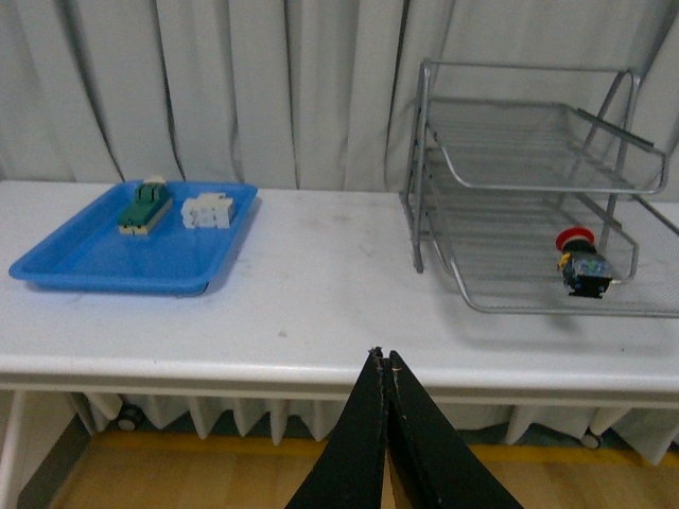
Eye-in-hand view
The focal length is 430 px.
<question>Need to know the nearer one: pixel (239, 233) or pixel (277, 387).</question>
<answer>Pixel (277, 387), by the look of it.</answer>
<question>What depth would a depth sensor at the camera report for pixel (312, 105)?</question>
<answer>71cm from the camera.</answer>
<question>Checking: how far is pixel (551, 37) from my camera right now?</question>
<answer>Maybe 66cm.</answer>
<question>How far is pixel (338, 198) from me, looking through this camera?</question>
<answer>The depth is 79cm.</answer>
